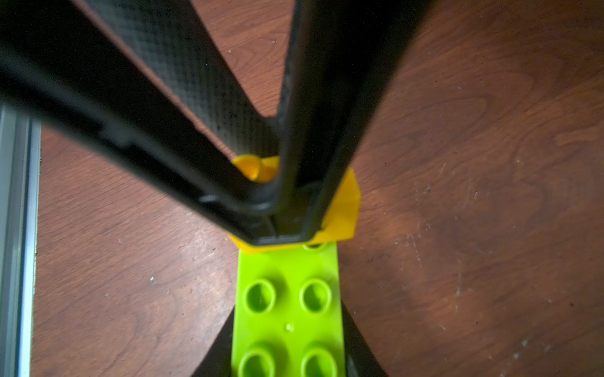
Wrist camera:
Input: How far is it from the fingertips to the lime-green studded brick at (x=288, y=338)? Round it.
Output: My estimate: 3 centimetres.
